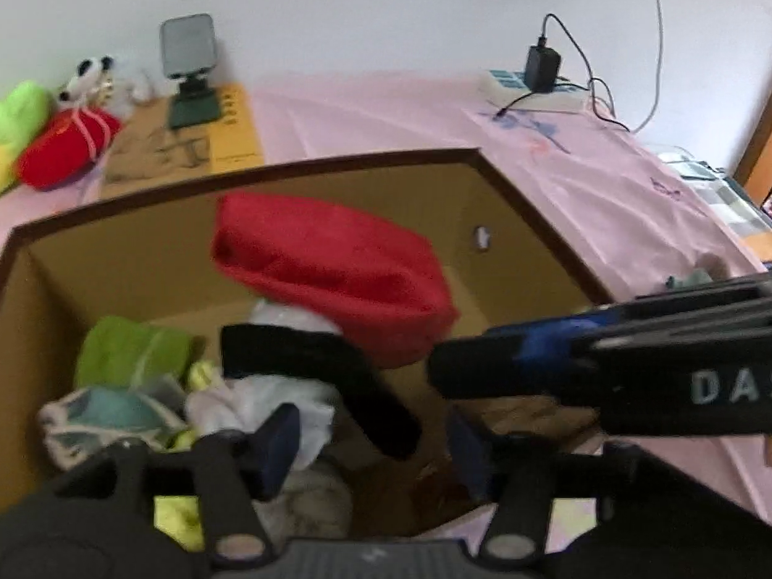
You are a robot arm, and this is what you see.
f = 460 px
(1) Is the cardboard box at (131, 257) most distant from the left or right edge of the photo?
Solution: right
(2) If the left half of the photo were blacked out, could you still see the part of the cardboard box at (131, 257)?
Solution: no
